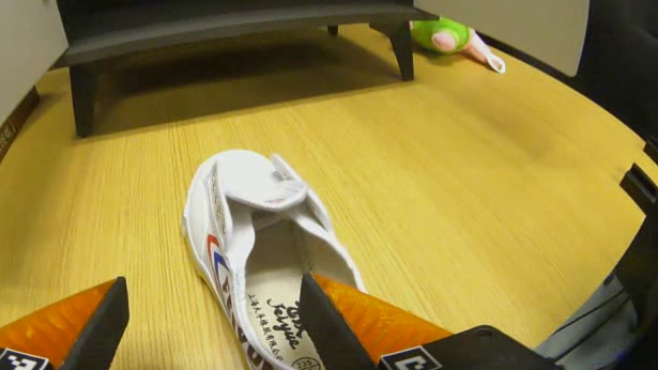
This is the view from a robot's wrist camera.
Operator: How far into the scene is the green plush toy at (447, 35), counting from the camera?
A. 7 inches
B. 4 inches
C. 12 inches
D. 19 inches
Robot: D
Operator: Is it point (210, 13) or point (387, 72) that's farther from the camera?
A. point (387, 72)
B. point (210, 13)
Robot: A
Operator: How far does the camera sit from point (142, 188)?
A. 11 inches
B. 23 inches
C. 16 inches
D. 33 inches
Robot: A
